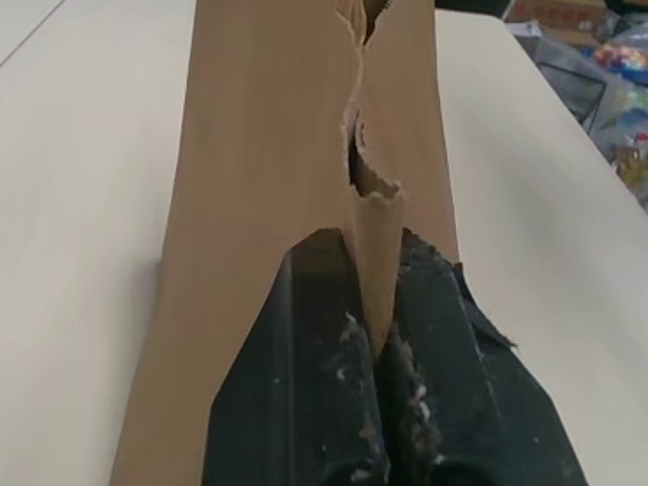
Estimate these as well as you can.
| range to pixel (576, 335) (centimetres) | 30 |
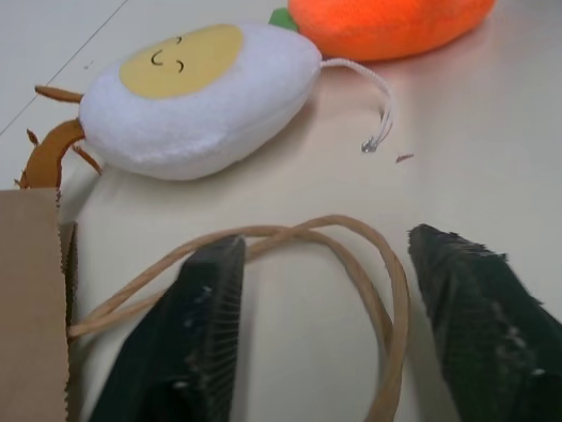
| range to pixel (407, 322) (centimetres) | 10 |
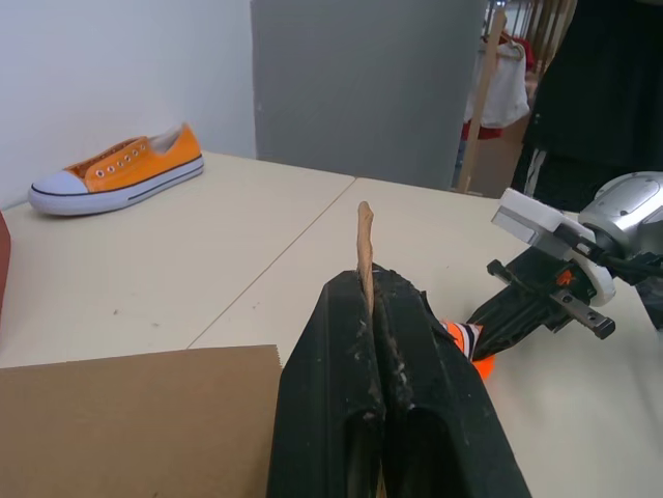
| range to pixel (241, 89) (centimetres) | 94 |
